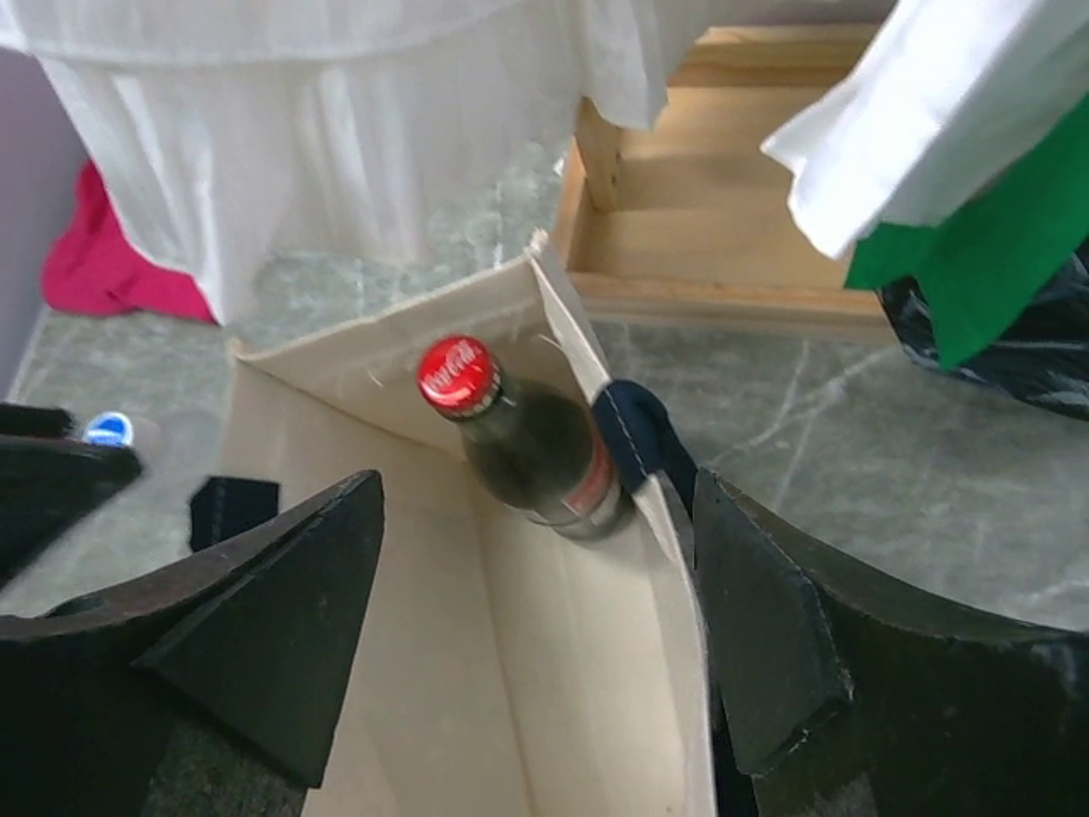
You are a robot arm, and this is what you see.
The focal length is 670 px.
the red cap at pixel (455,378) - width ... 1.0 inches.
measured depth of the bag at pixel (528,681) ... 18.0 inches.
